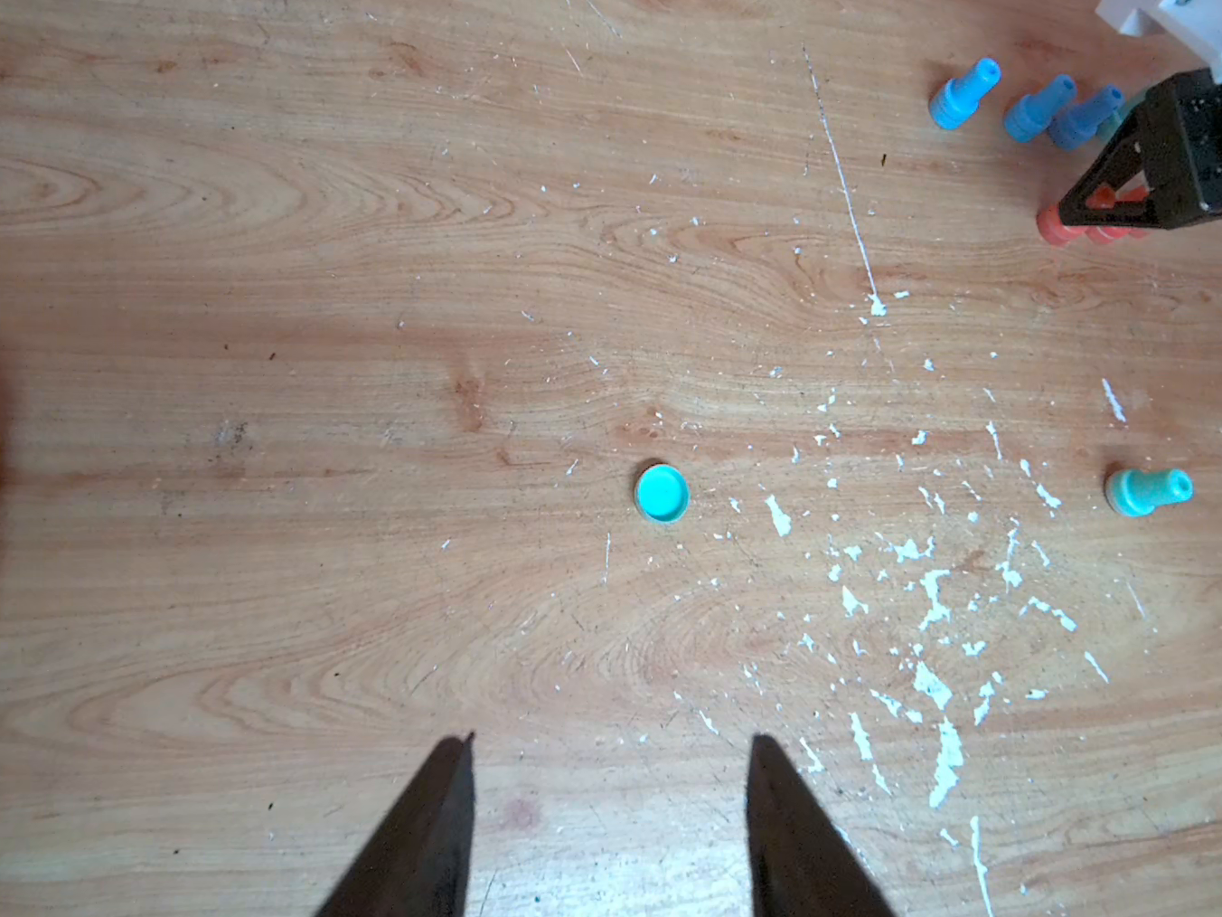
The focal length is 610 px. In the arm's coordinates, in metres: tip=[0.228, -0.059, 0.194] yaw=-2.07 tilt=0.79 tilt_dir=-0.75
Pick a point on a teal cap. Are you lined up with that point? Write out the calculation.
Teal cap: pixel (662, 494)
Spot straight below the gripper: (502, 673)
Gap right in the picture ≈ 0.074 m
Gap up in the picture ≈ 0.076 m
Picture right, in the arm's axes = (cos(yaw), sin(yaw)) = (cos(-2.07), sin(-2.07)) = (-0.479, -0.878)
Picture up, in the arm's axes = (-sin(yaw), cos(yaw)) = (0.878, -0.479)
Move = gap right × picture right + gap up × picture up = 0.074 × (-0.479, -0.878) + 0.076 × (0.878, -0.479) = (0.031, -0.101) m
Goal = tip + move = (0.228, -0.059) + (0.031, -0.101) = (0.259, -0.160) m
Length of the move = √(0.031² + (-0.101)²) = 0.106 m
Lined up (within 0.02 m)? 0.106 ≥ 0.02, so no
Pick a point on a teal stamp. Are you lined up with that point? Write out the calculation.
Teal stamp: pixel (1148, 490)
Spot straight below the gripper: (502, 673)
Gap right in the picture ≈ 0.361 m
Gap up in the picture ≈ 0.085 m
Picture right, in the arm's axes = (cos(yaw), sin(yaw)) = (cos(-2.07), sin(-2.07)) = (-0.479, -0.878)
Picture up, in the arm's axes = (-sin(yaw), cos(yaw)) = (0.878, -0.479)
Move = gap right × picture right + gap up × picture up = 0.361 × (-0.479, -0.878) + 0.085 × (0.878, -0.479) = (-0.098, -0.358) m
Goal = tip + move = (0.228, -0.059) + (-0.098, -0.358) = (0.130, -0.417) m
Length of the move = √((-0.098)² + (-0.358)²) = 0.371 m
Lined up (within 0.02 m)? 0.371 ≥ 0.02, so no
